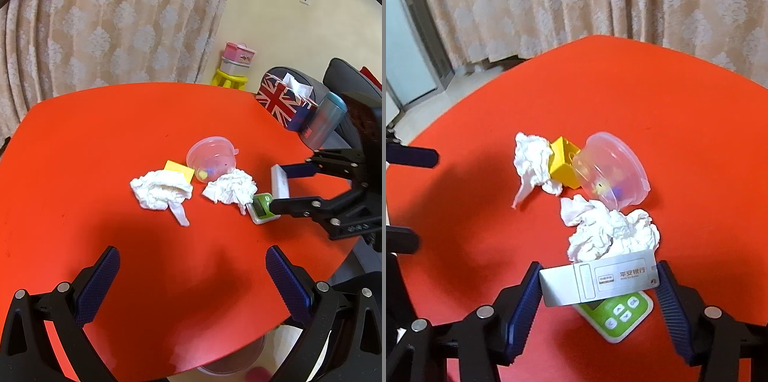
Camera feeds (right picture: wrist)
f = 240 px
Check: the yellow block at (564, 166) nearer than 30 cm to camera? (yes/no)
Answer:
Yes
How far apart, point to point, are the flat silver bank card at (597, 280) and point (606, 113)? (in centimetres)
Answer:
20.7 cm
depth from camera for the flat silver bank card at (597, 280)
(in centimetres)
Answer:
10.4 cm
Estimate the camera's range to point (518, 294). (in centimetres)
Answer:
8.9 cm
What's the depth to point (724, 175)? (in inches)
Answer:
7.4 in
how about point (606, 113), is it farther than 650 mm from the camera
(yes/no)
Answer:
No
